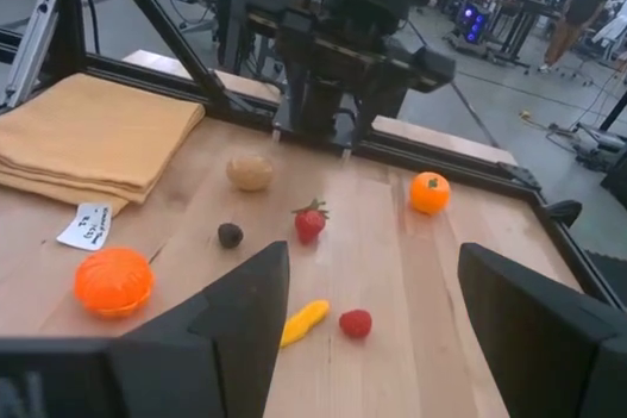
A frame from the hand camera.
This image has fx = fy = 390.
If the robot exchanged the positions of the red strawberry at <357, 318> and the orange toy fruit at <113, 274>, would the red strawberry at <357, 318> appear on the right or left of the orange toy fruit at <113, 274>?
Left.
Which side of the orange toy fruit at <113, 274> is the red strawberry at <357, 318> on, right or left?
Right.
